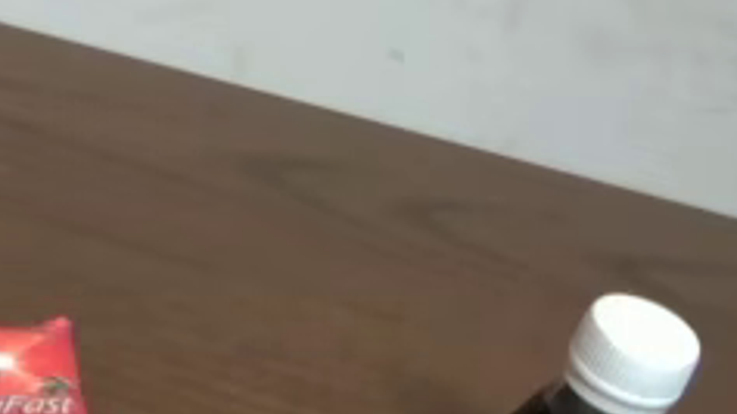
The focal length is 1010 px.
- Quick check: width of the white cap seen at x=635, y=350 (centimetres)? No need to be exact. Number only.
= 3
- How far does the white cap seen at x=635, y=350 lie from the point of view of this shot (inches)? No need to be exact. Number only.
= 10
